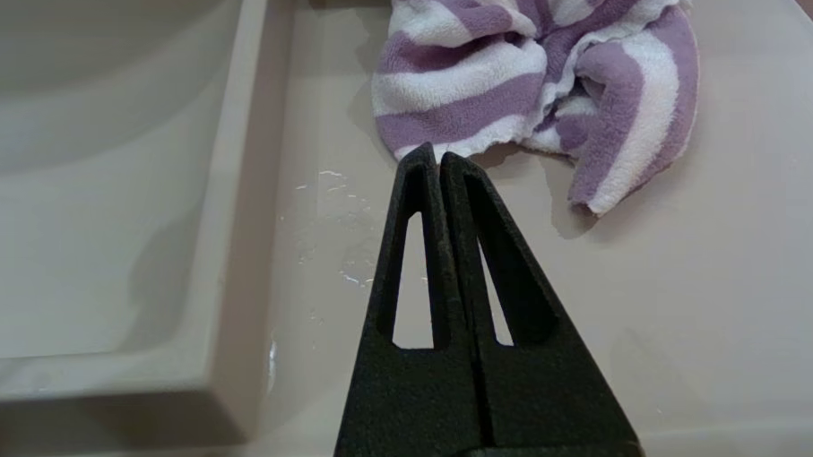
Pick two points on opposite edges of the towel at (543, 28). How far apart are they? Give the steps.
Real size ≈ 16.6 cm
Edge pixels: (392, 0), (697, 58)
Apparent size = √((697 - 392)² + (58 - 0)²) = 310 px
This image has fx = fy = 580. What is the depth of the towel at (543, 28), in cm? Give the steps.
Distance = focal length × real size / apparent size = 580 × 16.6 / 310 = 31.1 cm
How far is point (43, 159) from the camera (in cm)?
39.7
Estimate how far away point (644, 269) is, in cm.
27.4
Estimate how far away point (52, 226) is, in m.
0.355
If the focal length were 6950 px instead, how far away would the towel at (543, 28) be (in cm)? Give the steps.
Distance = focal length × real size / apparent size = 6950 × 16.6 / 310 = 372.2 cm
